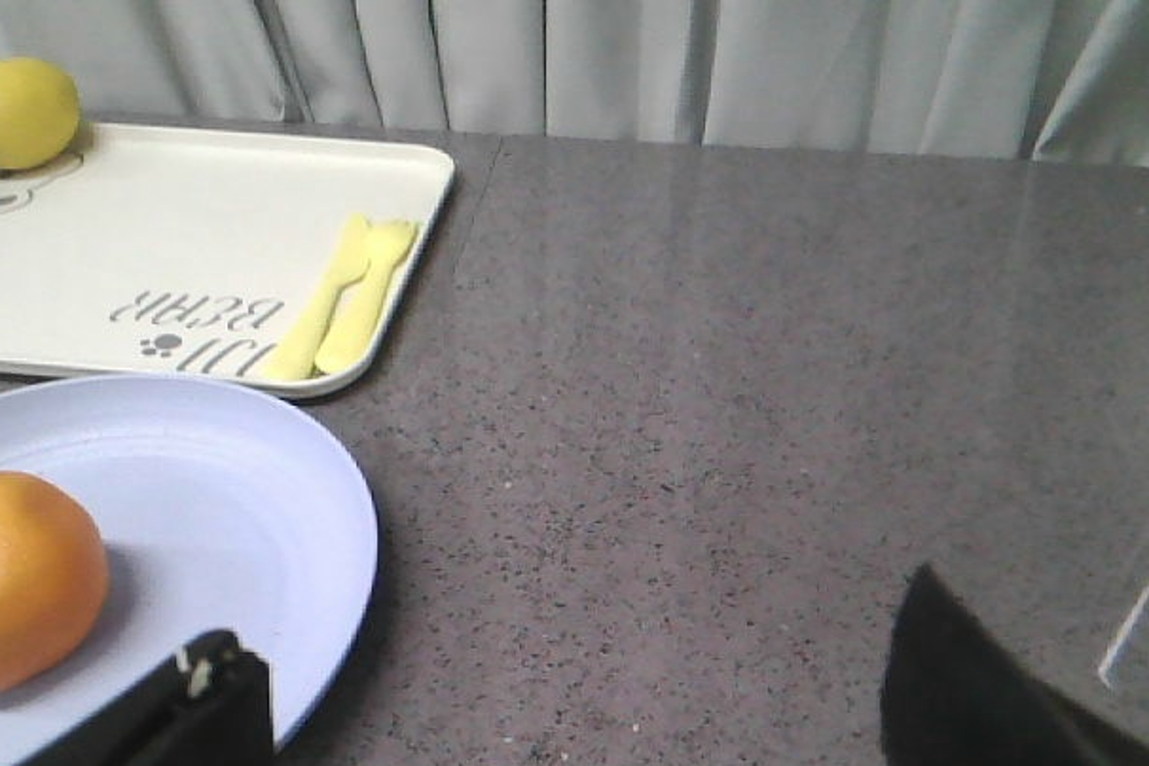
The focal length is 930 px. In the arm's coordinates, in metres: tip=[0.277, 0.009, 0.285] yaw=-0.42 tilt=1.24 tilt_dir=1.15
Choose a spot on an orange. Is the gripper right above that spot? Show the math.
Orange: pixel (29, 554)
Spot straight below the gripper: below the picture
Error right in the picture: about -0.171 m
Error up in the picture: about 0.135 m
Picture right, in the arm's axes = (cos(yaw), sin(yaw)) = (cos(-0.42), sin(-0.42)) = (0.913, -0.408)
Picture up, in the arm's axes = (-sin(yaw), cos(yaw)) = (0.408, 0.913)
Move = error right * picture right + error up * picture up = -0.171 * (0.913, -0.408) + 0.135 * (0.408, 0.913) = (-0.101, 0.193) m
Target = tip + move = (0.277, 0.009) + (-0.101, 0.193) = (0.176, 0.202) m
Distance to move = sqrt((-0.101)^2 + 0.193^2) = 0.218 m
Lined up (within 0.02 m)? 0.218 >= 0.02, so no
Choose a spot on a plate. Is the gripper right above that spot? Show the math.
Plate: pixel (236, 512)
Spot straight below the gripper: below the picture
Error right in the picture: about -0.135 m
Error up in the picture: about 0.202 m
Picture right, in the arm's axes = (cos(yaw), sin(yaw)) = (cos(-0.42), sin(-0.42)) = (0.913, -0.408)
Picture up, in the arm's axes = (-sin(yaw), cos(yaw)) = (0.408, 0.913)
Move = error right * picture right + error up * picture up = -0.135 * (0.913, -0.408) + 0.202 * (0.408, 0.913) = (-0.041, 0.240) m
Target = tip + move = (0.277, 0.009) + (-0.041, 0.240) = (0.236, 0.249) m
Distance to move = sqrt((-0.041)^2 + 0.240^2) = 0.243 m
Lined up (within 0.02 m)? 0.243 >= 0.02, so no
